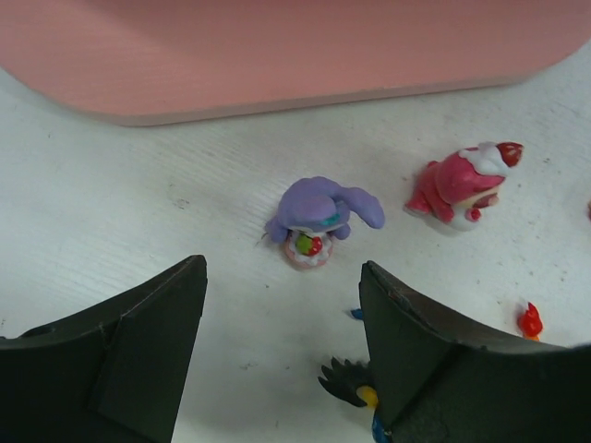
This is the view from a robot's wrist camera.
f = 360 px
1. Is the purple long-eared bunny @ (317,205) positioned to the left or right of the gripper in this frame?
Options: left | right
right
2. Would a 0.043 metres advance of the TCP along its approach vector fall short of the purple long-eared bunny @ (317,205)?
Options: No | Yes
No
